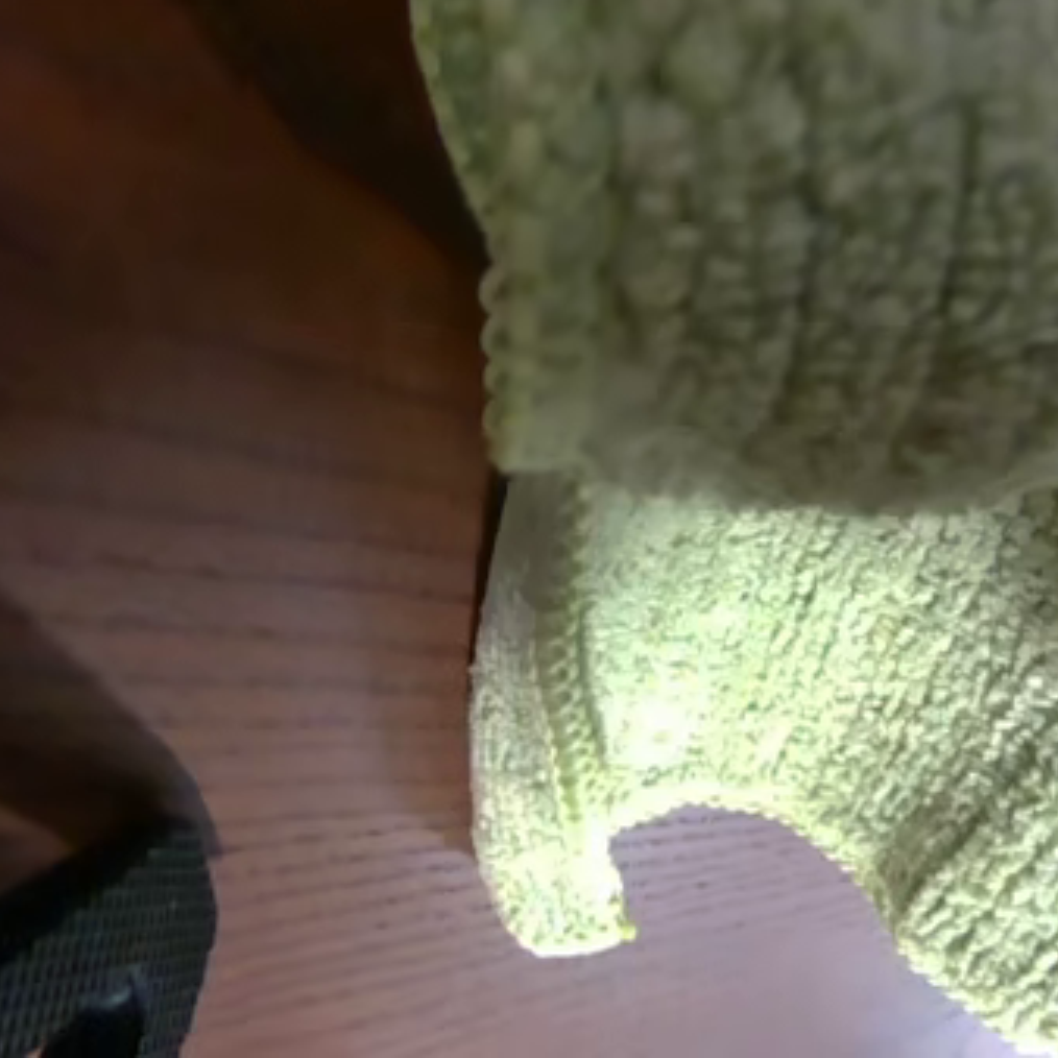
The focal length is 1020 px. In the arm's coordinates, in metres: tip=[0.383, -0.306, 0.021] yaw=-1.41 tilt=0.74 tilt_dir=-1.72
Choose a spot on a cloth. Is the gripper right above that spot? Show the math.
Cloth: at (1022, 527)
Where the gripper would land: (499, 700)
Gap right in the picture ≈ 0.056 m
Gap up in the picture ≈ 0.011 m
Picture right, in the arm's axes = (cos(yaw), sin(yaw)) = (cos(-1.41), sin(-1.41)) = (0.160, -0.987)
Picture up, in the arm's axes = (-sin(yaw), cos(yaw)) = (0.987, 0.160)
Move = gap right × picture right + gap up × picture up = 0.056 × (0.160, -0.987) + 0.011 × (0.987, 0.160) = (0.020, -0.054) m
Goal = tip + move = (0.383, -0.306) + (0.020, -0.054) = (0.403, -0.360) m
Length of the move = √(0.020² + (-0.054)²) = 0.058 m
Lined up (within 0.02 m)? 0.058 ≥ 0.02, so no
